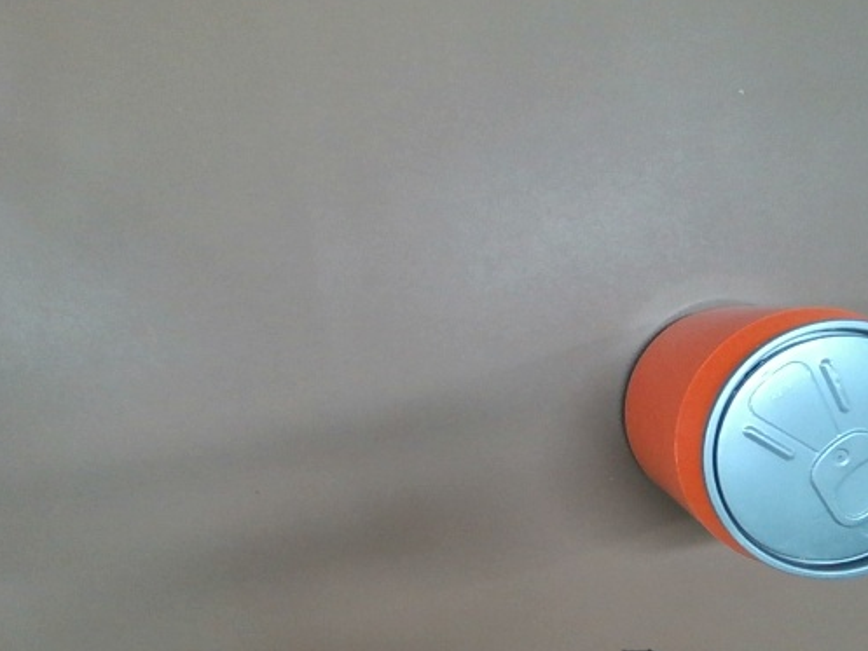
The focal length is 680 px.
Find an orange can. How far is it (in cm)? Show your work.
Location: (807, 430)
Opposite edges: (745, 554), (847, 311)
Apparent span = √((847 − 745)² + (554 − 311)²) = 264 px
Physical span ≈ 16.5 cm
Distance from the camera = focal length × physical span ÷ apparent span = 680 × 16.5 ÷ 264 = 42.5 cm
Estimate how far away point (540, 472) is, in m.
0.638
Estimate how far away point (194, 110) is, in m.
0.590
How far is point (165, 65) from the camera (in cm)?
58.4
